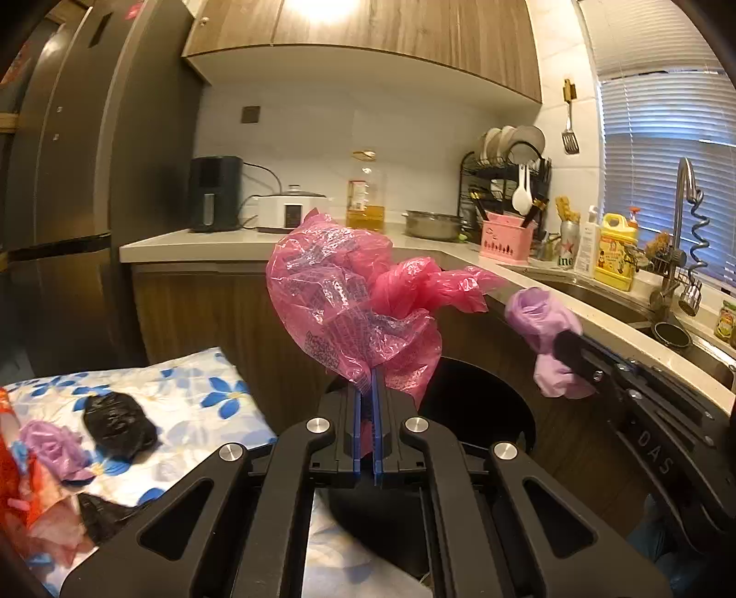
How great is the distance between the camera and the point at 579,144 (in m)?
0.730

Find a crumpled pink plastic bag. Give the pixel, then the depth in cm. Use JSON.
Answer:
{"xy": [350, 304], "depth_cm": 11.5}

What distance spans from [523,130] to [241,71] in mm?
1199

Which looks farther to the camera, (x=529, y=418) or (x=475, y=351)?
(x=475, y=351)

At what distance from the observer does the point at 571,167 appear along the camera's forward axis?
806mm

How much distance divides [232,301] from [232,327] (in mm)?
80

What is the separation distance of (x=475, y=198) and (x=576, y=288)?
428 millimetres

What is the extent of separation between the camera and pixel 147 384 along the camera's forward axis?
1.136 ft

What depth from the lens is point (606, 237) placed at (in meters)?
0.638

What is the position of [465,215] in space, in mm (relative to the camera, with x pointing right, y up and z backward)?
(492, 426, -1307)

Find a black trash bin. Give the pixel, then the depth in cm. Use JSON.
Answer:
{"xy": [483, 405], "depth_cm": 32.8}

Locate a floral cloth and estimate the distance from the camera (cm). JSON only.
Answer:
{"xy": [184, 391], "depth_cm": 35.1}

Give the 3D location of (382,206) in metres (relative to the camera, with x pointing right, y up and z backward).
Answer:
(0.062, 0.368, -1.070)

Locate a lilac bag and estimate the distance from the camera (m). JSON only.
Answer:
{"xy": [543, 322], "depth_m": 0.138}

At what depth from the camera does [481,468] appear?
6.5cm

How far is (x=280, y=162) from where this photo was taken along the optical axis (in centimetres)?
112.1

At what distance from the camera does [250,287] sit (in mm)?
743

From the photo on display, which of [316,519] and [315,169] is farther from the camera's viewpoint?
[315,169]

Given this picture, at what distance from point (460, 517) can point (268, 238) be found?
2.824 ft

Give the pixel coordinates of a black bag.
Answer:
(120,423)

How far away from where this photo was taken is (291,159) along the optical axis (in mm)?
1127

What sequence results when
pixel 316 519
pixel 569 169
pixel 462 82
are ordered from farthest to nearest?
pixel 462 82, pixel 569 169, pixel 316 519
